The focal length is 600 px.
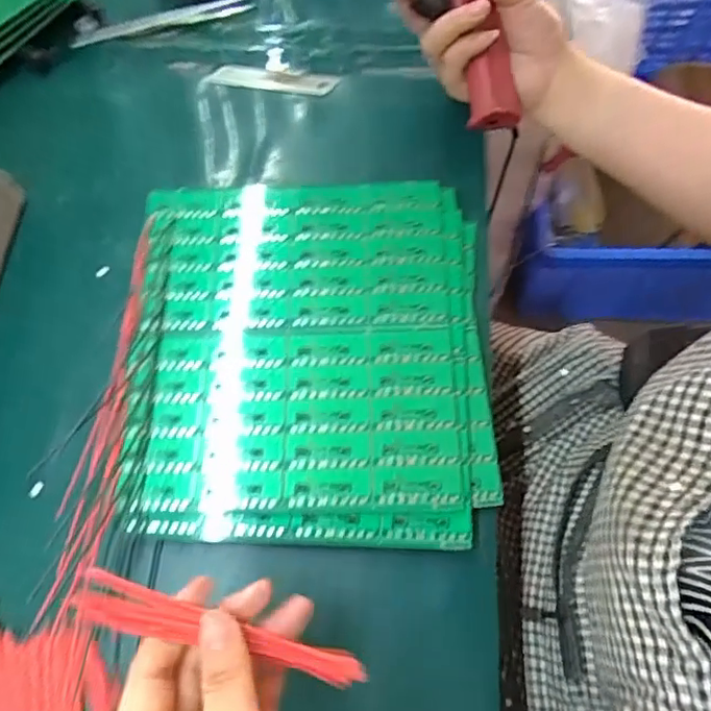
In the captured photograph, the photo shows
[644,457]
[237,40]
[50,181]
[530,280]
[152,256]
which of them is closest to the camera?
[644,457]

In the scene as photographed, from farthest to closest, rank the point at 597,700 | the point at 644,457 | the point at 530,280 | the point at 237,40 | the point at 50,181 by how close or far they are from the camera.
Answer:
the point at 530,280, the point at 237,40, the point at 50,181, the point at 597,700, the point at 644,457

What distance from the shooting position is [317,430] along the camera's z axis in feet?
1.098

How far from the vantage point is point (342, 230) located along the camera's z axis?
0.384 m

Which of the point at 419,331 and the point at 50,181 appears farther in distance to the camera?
the point at 50,181

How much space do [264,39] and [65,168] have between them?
18.5 centimetres

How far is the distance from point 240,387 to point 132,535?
0.321ft

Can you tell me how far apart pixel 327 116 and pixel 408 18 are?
0.094m

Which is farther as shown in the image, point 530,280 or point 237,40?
point 530,280

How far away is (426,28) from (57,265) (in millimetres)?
291

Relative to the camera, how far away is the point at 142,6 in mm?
488

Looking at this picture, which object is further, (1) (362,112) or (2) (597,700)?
(1) (362,112)

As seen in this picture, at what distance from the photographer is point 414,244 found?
0.376 m

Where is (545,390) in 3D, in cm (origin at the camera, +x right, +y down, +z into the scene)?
(14.9, 2.7, 46.7)

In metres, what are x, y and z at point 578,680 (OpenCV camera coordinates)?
(0.128, 0.186, 0.343)

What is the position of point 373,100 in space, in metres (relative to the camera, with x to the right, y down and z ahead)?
(0.014, -0.195, 0.457)

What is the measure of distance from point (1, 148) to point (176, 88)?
0.133 metres

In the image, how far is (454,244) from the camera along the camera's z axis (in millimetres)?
384

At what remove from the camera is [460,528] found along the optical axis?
1.039 ft

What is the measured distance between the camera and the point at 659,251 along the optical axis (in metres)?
0.934

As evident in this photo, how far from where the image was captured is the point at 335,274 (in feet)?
1.215

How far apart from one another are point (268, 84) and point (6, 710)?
0.428 metres

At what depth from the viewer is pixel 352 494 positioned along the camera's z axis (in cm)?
32.0
